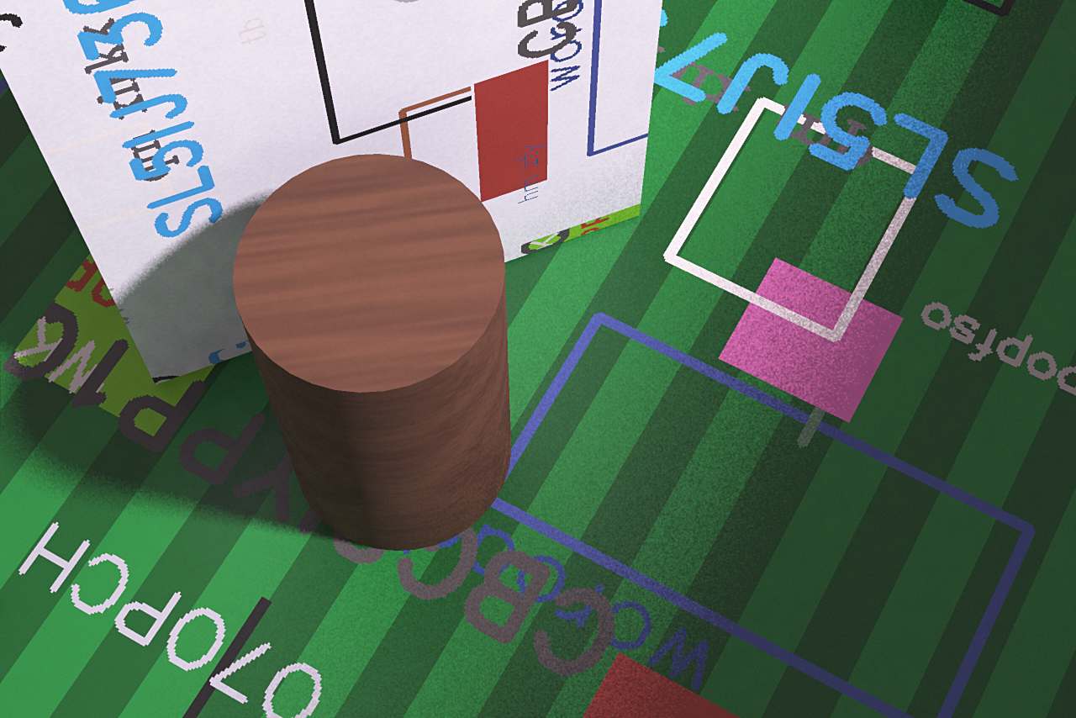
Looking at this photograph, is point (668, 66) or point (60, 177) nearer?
point (60, 177)

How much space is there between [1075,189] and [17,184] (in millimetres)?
206

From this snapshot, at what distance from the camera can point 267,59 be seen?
23.7 cm

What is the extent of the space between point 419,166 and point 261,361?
3.7 centimetres

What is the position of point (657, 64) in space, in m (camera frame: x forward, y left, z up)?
(0.337, -0.024, 0.060)

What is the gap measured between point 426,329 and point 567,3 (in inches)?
2.21

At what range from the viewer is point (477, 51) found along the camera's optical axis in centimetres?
25.4

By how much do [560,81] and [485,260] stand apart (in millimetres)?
44

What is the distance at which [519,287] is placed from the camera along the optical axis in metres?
0.32

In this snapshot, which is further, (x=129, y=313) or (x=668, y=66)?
(x=668, y=66)

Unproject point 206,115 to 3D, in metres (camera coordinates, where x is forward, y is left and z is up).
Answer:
(0.242, 0.048, 0.035)

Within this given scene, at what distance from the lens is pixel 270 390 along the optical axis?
0.25 metres

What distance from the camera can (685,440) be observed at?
30.1 cm

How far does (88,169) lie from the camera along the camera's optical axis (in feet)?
0.80

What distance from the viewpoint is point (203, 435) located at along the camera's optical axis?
0.30 meters

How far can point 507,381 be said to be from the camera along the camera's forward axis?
0.27 meters

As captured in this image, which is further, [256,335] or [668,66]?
[668,66]
